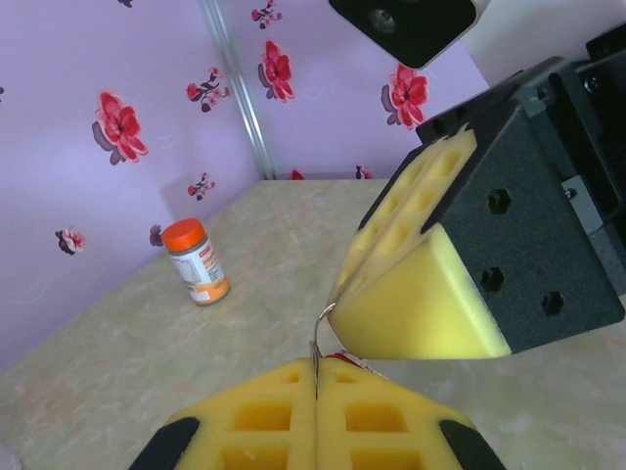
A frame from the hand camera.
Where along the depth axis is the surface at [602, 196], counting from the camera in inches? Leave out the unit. 4
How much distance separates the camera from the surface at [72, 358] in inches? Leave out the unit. 19
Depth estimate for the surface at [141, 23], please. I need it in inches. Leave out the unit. 26
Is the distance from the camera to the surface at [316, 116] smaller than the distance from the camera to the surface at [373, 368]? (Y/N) N
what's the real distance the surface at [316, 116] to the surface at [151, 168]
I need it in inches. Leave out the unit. 13
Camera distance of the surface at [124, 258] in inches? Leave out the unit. 26
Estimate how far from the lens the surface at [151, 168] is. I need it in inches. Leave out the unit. 27
